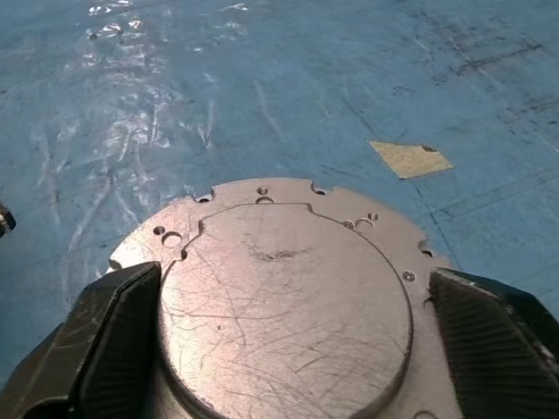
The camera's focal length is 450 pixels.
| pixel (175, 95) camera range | 0.238 metres |
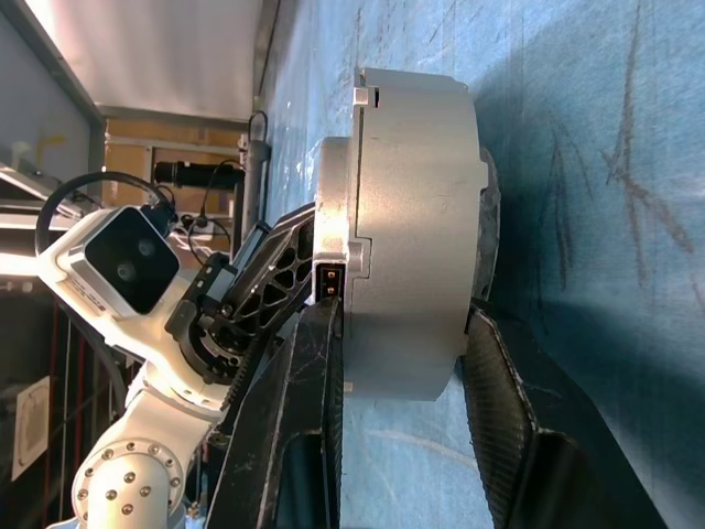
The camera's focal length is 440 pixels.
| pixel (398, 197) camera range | 0.086 metres |
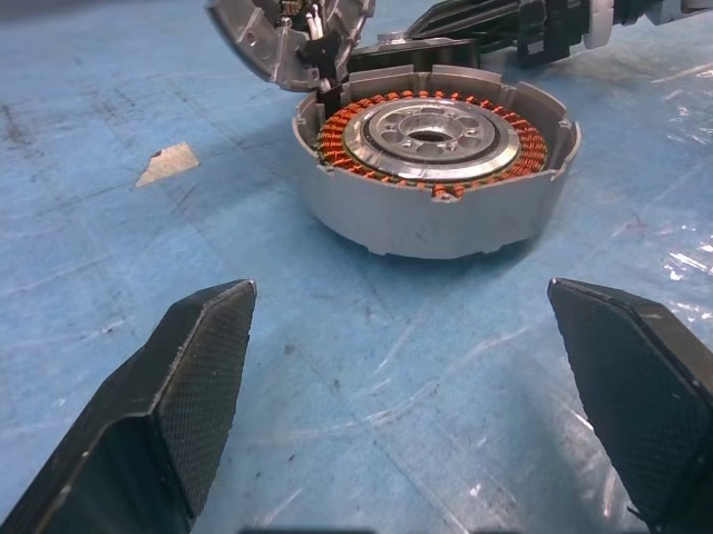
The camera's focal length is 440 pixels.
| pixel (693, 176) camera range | 0.185 metres |
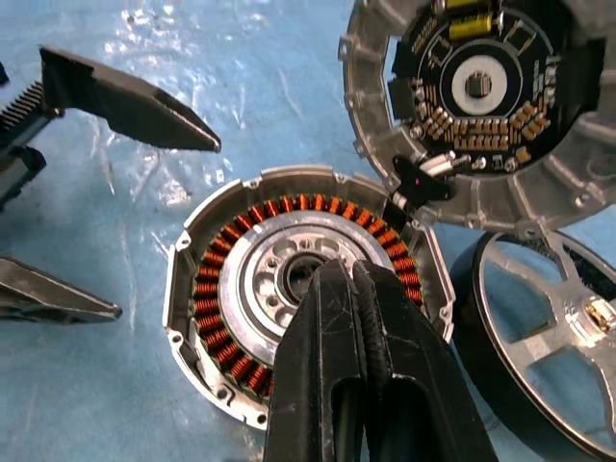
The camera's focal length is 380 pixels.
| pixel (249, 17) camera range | 0.278 metres |
